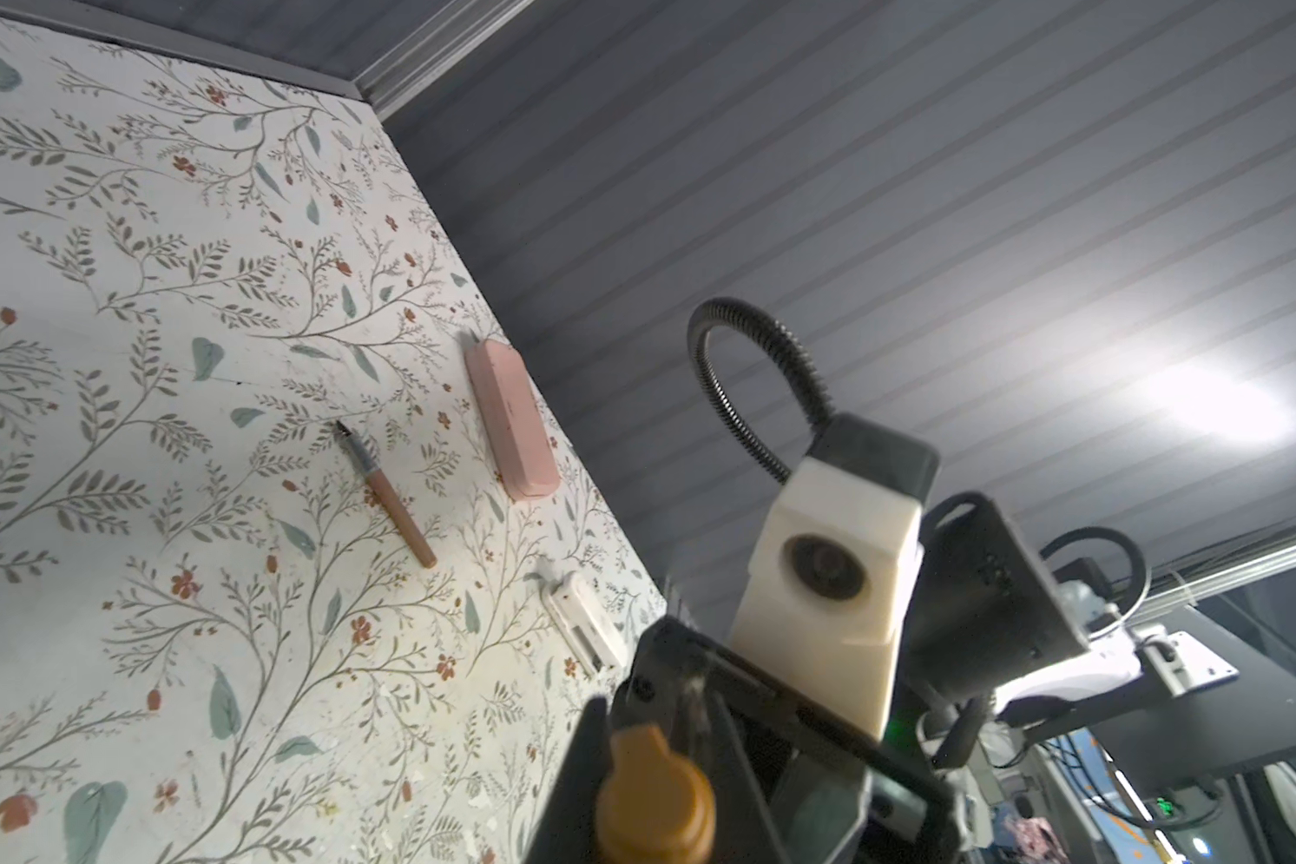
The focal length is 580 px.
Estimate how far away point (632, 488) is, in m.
0.838
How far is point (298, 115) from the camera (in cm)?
53.7
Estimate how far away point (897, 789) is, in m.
0.158
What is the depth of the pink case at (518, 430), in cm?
57.7
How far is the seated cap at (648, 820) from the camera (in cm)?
6.2
